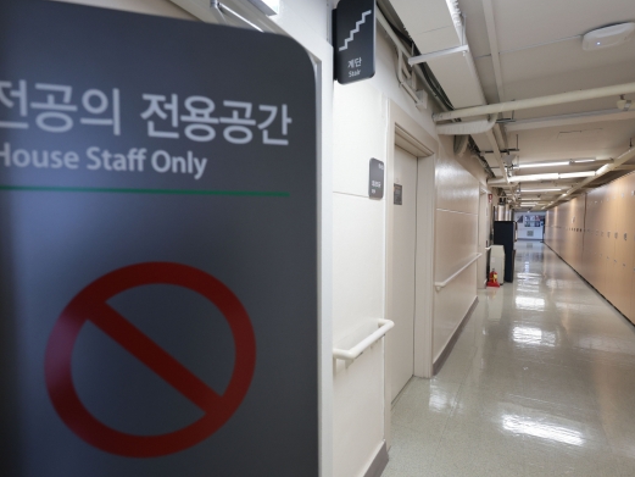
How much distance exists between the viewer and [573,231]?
1276cm

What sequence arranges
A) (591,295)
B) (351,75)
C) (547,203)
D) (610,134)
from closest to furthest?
1. (351,75)
2. (610,134)
3. (591,295)
4. (547,203)

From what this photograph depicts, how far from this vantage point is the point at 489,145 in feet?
17.1

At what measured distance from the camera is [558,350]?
14.6ft

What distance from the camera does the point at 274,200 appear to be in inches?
29.0

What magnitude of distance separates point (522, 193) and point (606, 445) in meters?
13.0

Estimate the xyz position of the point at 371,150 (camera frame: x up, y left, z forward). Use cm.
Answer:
(56, -34, 212)

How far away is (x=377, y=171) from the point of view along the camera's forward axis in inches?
85.5

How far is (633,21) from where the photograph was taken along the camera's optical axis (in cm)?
234

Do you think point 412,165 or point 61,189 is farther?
point 412,165

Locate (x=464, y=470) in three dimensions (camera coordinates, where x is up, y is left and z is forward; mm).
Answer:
(-1593, -1009, 2329)

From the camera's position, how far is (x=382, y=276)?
2.35 meters

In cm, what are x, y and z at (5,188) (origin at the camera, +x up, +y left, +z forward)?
(9, 53, 54)

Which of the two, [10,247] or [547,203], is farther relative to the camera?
[547,203]

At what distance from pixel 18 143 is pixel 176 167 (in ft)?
0.83

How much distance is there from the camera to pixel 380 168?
7.33ft

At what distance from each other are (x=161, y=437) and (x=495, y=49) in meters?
3.21

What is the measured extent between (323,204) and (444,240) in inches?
121

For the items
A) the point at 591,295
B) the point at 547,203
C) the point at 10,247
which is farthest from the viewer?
the point at 547,203

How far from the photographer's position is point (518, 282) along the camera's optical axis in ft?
30.8

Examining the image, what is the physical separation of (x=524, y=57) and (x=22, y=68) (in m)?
3.46

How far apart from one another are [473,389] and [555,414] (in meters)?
0.66

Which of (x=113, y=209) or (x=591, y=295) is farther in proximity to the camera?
(x=591, y=295)
